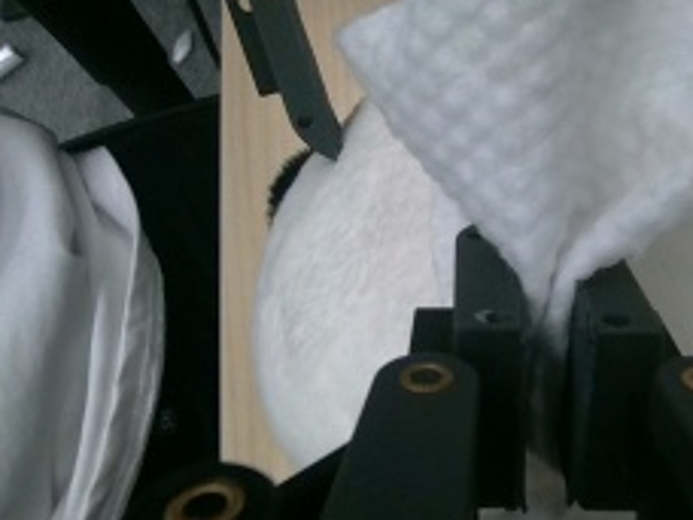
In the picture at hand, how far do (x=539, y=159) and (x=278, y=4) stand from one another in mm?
76

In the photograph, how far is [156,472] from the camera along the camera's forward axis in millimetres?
360

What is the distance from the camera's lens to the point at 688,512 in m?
0.059

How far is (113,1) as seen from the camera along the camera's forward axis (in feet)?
1.611

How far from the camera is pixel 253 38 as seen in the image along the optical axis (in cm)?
13.9

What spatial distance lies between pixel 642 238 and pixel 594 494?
0.108 feet

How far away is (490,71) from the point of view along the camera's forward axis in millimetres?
77

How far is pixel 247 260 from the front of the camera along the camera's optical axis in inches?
10.19

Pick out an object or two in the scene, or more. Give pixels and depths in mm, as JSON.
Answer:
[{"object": "white textured wipe", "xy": [624, 41], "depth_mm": 79}]

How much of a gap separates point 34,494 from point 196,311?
0.109m

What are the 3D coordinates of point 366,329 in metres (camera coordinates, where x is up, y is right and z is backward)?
(-0.012, 0.004, -0.114)

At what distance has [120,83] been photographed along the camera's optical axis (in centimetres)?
55.9

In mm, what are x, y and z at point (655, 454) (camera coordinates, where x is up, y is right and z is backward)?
(-21, 33, -67)

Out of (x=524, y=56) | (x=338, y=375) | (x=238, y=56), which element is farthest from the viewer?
(x=238, y=56)

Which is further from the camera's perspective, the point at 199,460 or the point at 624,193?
the point at 199,460

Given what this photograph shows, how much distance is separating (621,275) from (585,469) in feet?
0.082

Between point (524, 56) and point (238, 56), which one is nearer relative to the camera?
point (524, 56)

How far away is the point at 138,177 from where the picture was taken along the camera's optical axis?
1.336 feet
